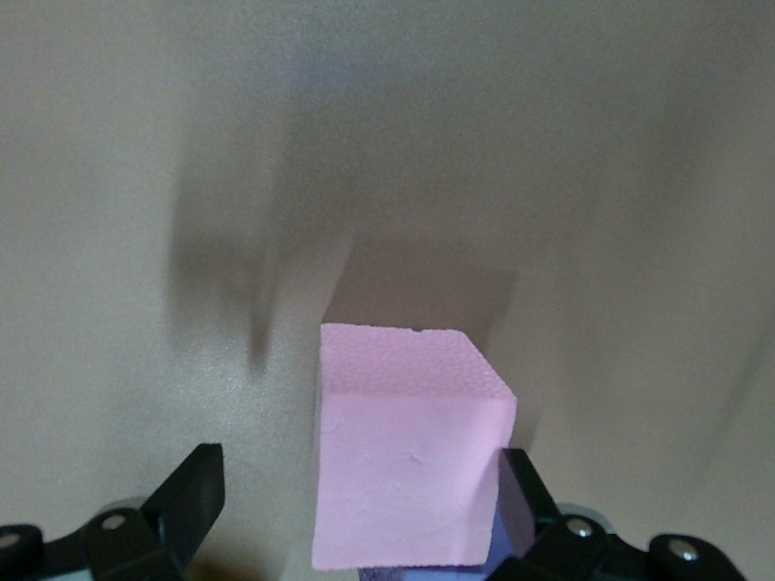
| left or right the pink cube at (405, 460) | Right. |
